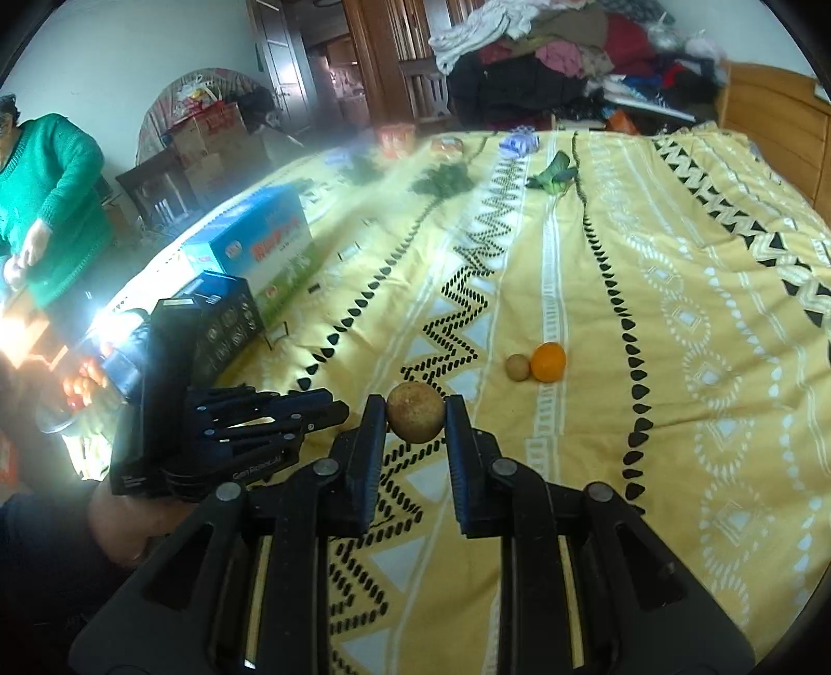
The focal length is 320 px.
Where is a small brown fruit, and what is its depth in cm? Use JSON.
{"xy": [518, 367], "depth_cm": 28.0}
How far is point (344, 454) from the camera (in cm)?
8.3
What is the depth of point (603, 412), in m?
0.225
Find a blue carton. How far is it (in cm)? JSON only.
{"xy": [260, 244], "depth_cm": 37.3}
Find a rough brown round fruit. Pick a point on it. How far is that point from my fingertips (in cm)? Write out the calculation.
Where the fingertips would meet: pixel (413, 418), depth ~ 12.9 cm
Rough brown round fruit: pixel (416, 413), depth ~ 10.3 cm
Ahead = object depth - fingertip depth = 10.3 - 12.9 = -2.6 cm
Right of the fingertips ~ 0.1 cm
Down from the fingertips ~ -0.9 cm
Straight-line distance = sqrt(ahead**2 + right**2 + down**2) = sqrt((-2.6)**2 + 0.1**2 + (-0.9)**2) = 2.8 cm
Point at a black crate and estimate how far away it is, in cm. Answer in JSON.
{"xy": [229, 317], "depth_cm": 30.1}
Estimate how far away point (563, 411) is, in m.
0.239
